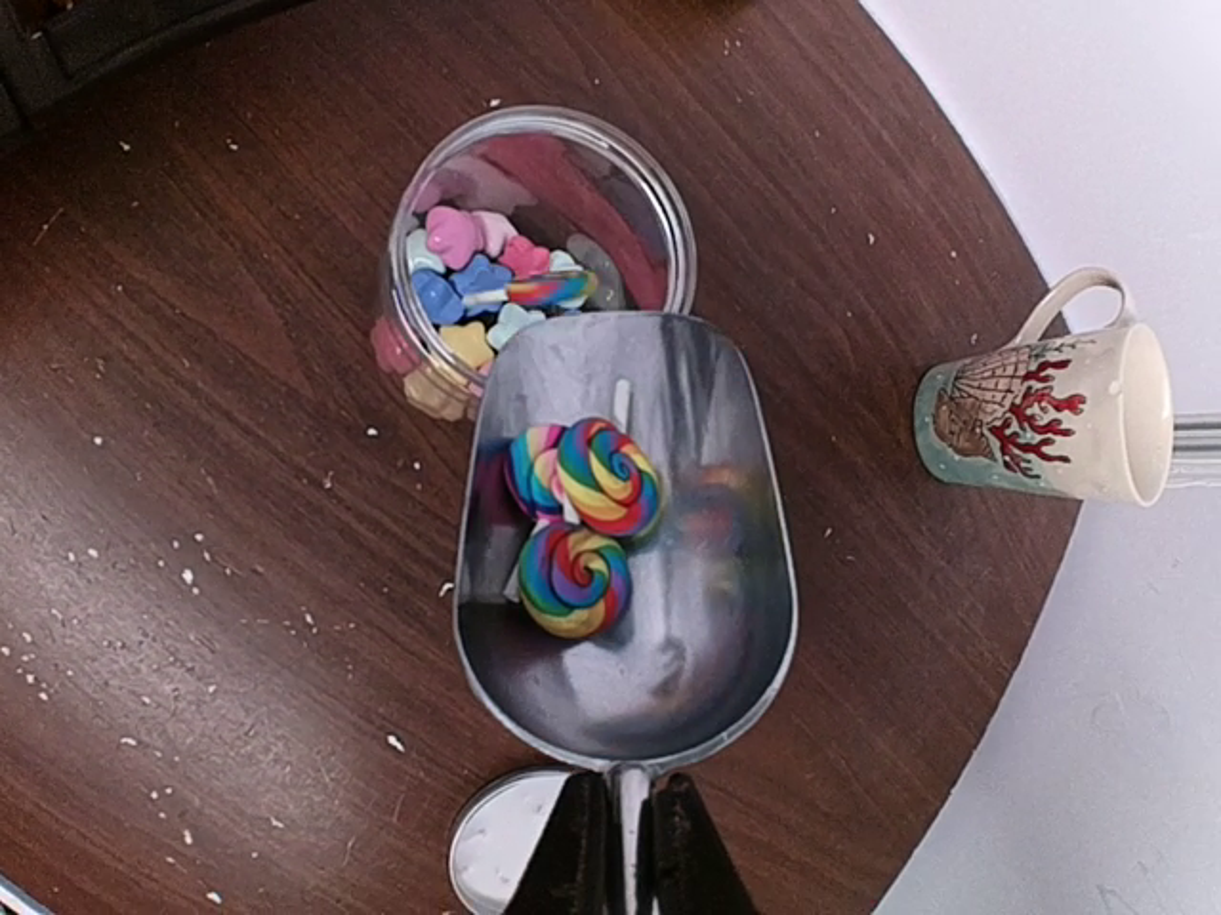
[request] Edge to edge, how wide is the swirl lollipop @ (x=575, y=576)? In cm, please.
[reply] The breadth of the swirl lollipop @ (x=575, y=576) is about 2.1 cm.
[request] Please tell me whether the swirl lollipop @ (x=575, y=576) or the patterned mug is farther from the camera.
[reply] In this photo, of the swirl lollipop @ (x=575, y=576) and the patterned mug, the more distant one is the patterned mug.
